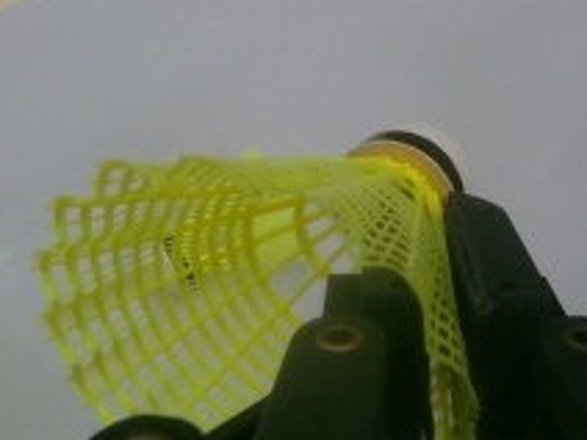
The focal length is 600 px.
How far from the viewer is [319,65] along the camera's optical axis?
1.303 ft

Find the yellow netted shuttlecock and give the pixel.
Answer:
(242,278)

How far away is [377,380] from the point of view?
0.066 meters

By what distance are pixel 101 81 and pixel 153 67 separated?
0.031m

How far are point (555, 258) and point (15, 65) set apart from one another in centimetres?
33.9

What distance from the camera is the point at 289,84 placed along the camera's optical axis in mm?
386

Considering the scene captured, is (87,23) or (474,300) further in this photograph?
(87,23)

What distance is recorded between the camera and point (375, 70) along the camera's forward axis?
404 mm

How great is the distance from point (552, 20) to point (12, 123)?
39.1cm

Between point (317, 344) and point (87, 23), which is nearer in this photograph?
point (317, 344)

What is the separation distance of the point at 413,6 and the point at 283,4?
0.099m

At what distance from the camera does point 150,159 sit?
0.348 meters

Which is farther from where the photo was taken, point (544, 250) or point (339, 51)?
point (339, 51)

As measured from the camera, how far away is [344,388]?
0.213 feet

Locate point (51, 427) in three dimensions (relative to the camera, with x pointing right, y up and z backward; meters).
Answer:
(-0.106, -0.092, -0.282)

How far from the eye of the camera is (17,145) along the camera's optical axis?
337mm

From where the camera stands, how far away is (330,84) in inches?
15.43

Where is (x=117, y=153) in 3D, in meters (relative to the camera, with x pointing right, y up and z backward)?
(-0.095, 0.037, -0.345)
